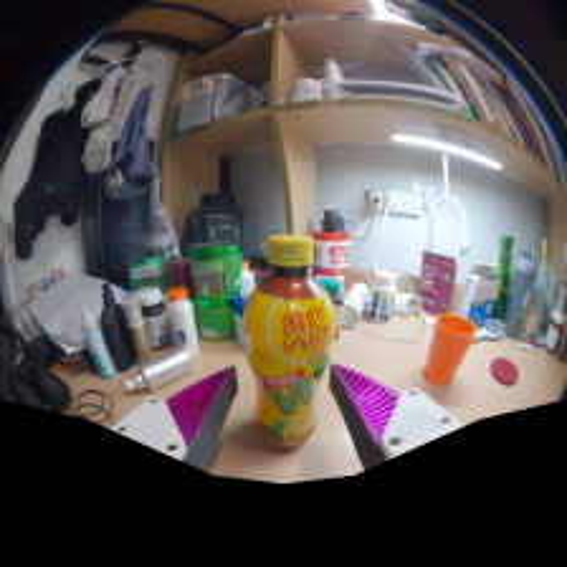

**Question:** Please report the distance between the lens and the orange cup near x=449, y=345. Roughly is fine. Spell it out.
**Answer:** Twenty-four centimetres.

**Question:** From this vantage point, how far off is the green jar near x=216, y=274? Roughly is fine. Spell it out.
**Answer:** Thirty-six centimetres.

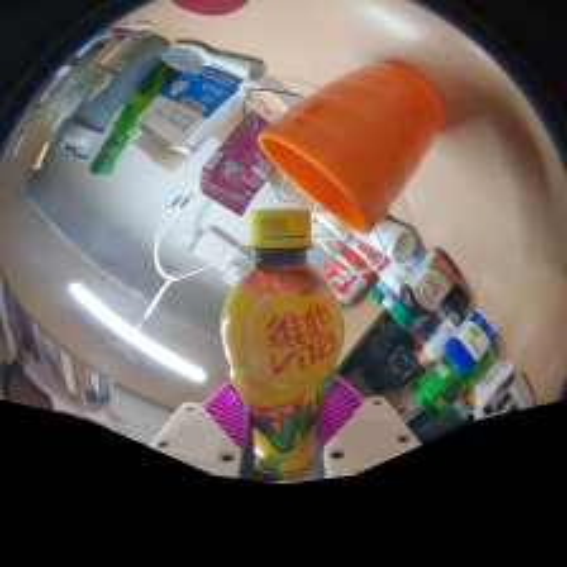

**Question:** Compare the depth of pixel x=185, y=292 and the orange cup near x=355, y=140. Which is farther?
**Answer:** Pixel x=185, y=292.

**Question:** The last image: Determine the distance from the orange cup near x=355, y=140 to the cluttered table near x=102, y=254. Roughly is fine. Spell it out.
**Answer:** Sixty-eight centimetres.

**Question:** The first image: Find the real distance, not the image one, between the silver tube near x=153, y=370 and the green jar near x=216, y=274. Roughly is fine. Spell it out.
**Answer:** Nineteen centimetres.

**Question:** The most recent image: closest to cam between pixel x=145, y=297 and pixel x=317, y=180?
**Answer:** Pixel x=317, y=180.

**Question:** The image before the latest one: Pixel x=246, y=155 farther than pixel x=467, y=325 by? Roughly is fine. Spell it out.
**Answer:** Fifty centimetres.

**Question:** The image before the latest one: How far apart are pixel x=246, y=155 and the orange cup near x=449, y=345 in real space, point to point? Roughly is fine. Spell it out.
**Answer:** Eighty-seven centimetres.

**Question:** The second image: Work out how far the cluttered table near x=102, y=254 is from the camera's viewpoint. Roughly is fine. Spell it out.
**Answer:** Forty-seven centimetres.

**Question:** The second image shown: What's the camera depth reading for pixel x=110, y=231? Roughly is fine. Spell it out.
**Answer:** Forty-five centimetres.

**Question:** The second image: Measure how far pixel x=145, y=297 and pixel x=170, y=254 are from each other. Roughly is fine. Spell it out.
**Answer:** Thirteen centimetres.

